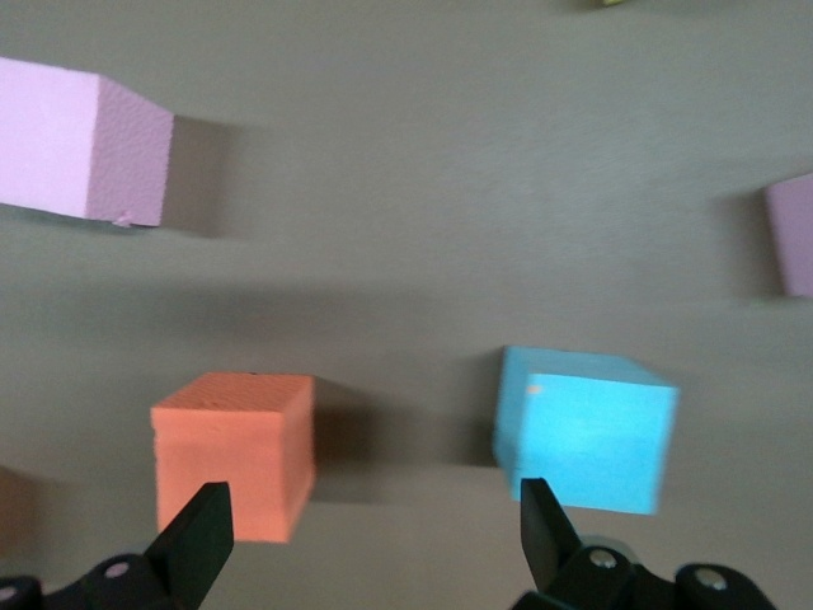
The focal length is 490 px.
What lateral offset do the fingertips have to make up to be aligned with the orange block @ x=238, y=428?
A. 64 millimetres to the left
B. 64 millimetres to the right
A
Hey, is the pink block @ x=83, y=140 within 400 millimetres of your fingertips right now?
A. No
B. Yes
B
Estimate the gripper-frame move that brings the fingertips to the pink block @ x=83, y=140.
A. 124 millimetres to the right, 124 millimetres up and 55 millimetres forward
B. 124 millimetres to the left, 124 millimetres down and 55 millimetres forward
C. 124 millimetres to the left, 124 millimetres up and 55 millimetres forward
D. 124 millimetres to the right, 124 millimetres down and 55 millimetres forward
C
